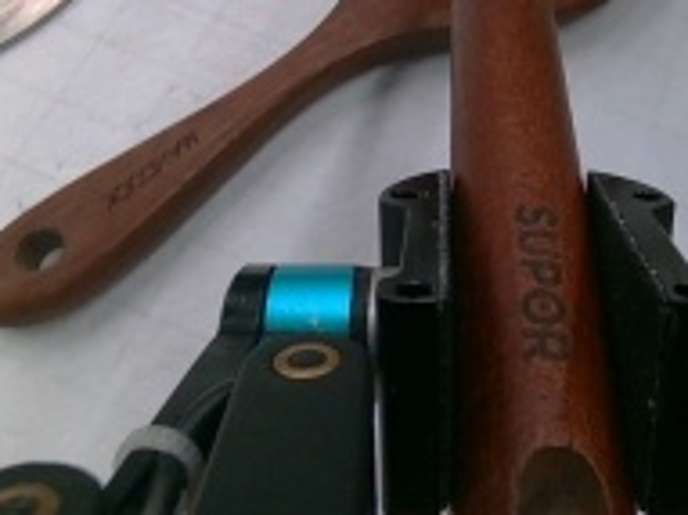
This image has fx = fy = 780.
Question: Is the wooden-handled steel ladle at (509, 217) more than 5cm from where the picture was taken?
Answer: yes

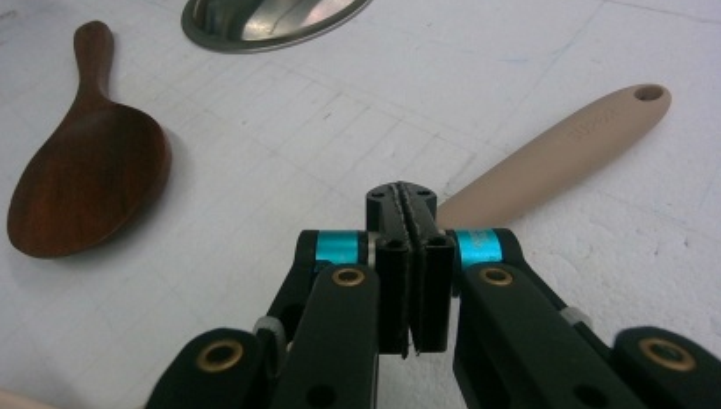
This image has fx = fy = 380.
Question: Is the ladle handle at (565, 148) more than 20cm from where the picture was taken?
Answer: no

